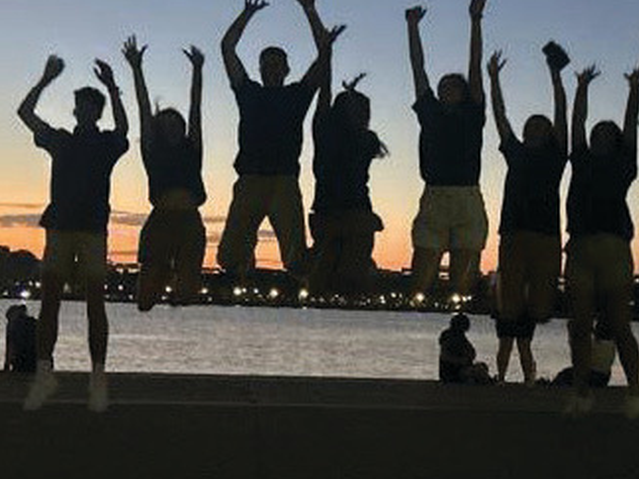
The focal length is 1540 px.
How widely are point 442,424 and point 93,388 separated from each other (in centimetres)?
236

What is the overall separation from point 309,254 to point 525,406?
213 cm

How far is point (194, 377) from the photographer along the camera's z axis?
1474 centimetres

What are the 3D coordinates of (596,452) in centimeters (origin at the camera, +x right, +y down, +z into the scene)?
(163, 125, 900)

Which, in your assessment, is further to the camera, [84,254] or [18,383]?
[18,383]

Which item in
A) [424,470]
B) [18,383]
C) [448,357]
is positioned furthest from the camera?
[448,357]

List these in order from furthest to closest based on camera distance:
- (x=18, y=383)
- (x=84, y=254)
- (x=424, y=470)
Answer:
(x=18, y=383), (x=84, y=254), (x=424, y=470)

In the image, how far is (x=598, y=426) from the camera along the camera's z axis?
417 inches

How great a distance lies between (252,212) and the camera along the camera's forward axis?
11.5 meters

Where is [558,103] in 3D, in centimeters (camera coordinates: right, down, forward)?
(179, -102, 1150)

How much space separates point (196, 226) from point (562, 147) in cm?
277

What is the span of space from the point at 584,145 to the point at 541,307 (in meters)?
1.41

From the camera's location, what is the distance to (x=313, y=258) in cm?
1170

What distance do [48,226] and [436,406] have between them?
10.3ft

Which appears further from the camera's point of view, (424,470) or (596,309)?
(596,309)

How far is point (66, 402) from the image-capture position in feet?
36.8

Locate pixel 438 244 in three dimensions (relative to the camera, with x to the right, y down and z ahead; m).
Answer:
(0.91, 0.04, 11.79)

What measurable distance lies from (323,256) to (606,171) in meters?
2.20

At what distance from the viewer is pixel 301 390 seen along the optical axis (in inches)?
516

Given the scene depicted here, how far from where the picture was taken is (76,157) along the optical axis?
10.9m

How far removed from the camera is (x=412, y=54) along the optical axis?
1140 centimetres

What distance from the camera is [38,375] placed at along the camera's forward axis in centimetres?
1073
